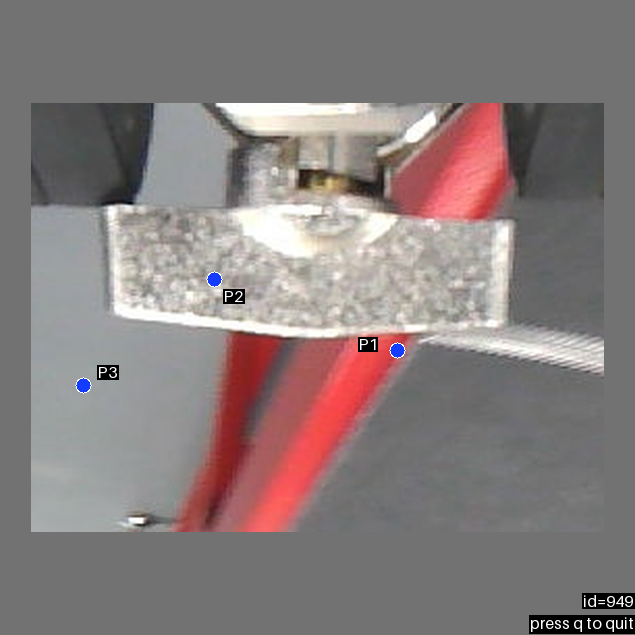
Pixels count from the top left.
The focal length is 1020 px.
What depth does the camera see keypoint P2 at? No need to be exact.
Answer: 119 mm or so.
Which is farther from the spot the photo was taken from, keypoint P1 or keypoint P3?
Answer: I'd go with keypoint P3.
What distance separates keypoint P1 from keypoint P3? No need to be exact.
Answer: About 2602 mm, straight-line.
